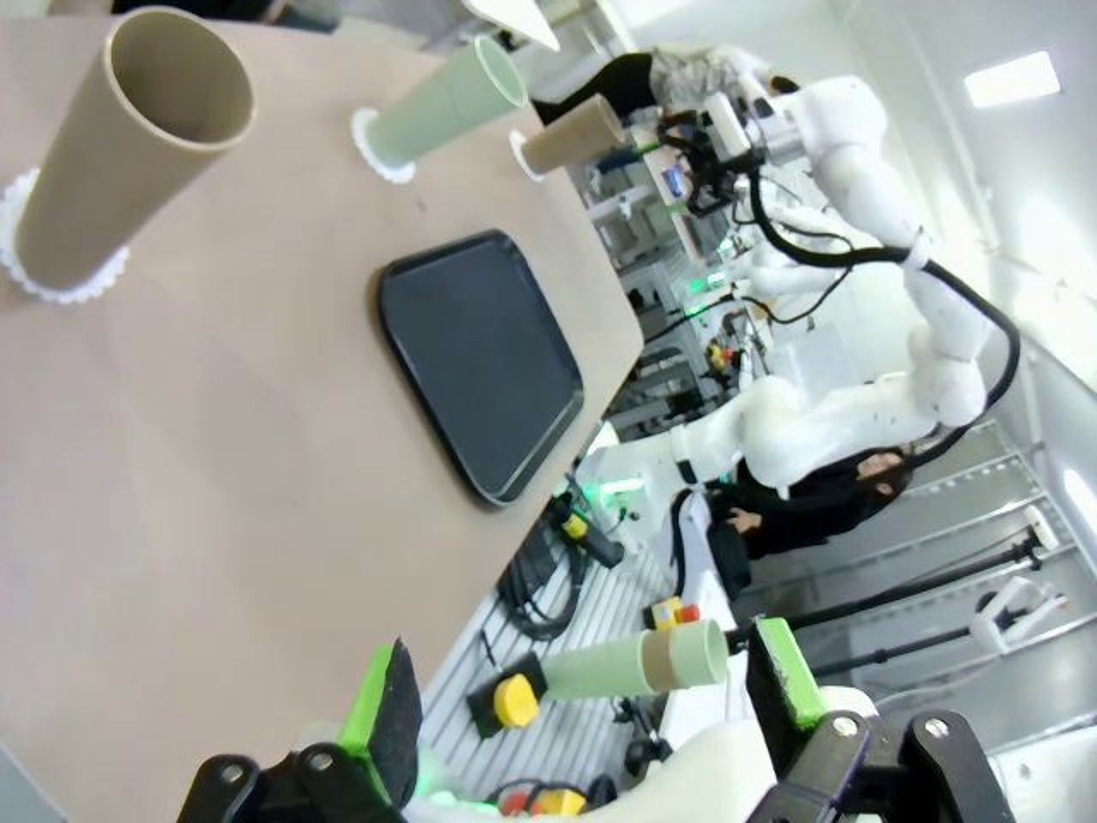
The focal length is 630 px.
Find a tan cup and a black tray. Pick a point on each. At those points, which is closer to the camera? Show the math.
Tan cup: pixel (165, 98), depth ≈ 25.5 cm
Black tray: pixel (477, 342), depth ≈ 67.2 cm
Depths: 25.5 < 67.2
Answer: tan cup
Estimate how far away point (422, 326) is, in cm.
59.4
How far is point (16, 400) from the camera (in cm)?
24.4
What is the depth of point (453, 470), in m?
0.571
